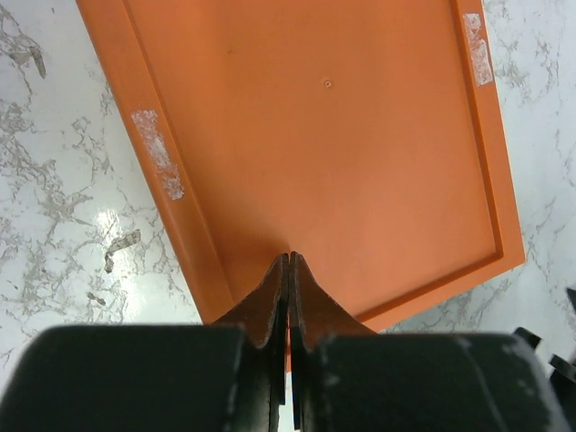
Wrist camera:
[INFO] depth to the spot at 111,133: 26.2 cm
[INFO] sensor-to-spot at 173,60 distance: 13.3 cm
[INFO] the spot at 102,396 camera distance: 3.0 cm
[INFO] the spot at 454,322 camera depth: 36.3 cm
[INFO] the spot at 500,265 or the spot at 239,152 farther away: The spot at 500,265
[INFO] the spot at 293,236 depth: 15.4 cm
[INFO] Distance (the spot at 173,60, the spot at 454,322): 35.5 cm
